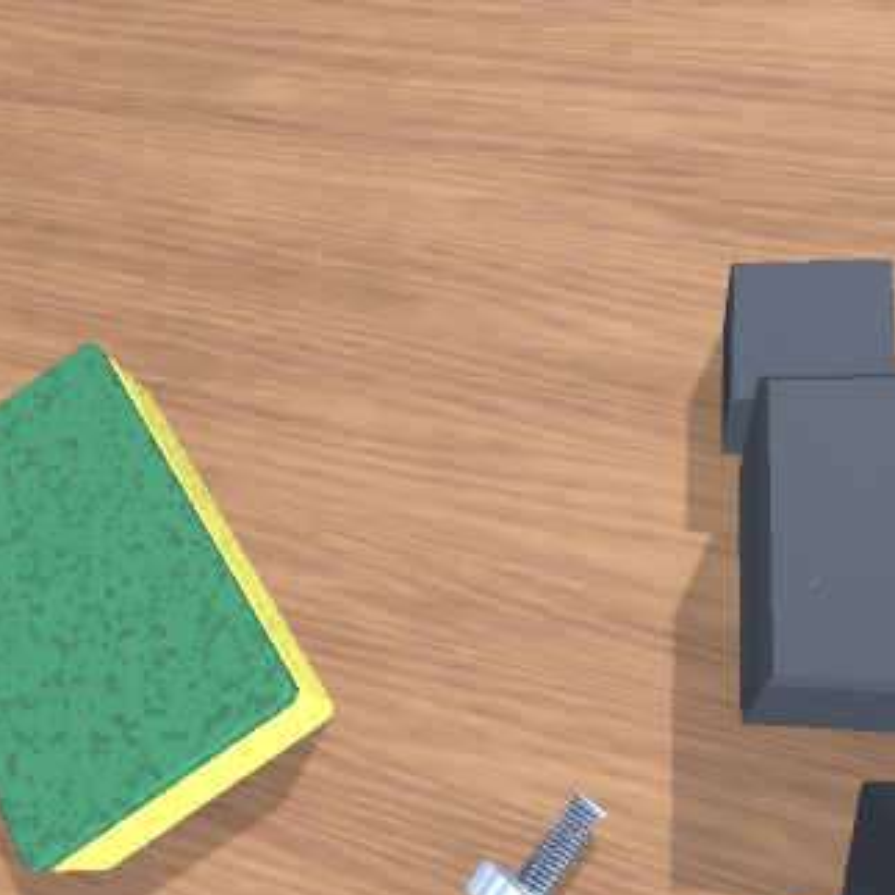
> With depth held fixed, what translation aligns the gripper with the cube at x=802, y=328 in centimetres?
Right by 7.4 cm, then up by 4.5 cm.
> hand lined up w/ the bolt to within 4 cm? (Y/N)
N.
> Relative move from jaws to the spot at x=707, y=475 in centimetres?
Right by 6.4 cm, then up by 1.2 cm, then forward by 11.3 cm.
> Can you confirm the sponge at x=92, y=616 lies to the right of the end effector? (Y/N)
N.
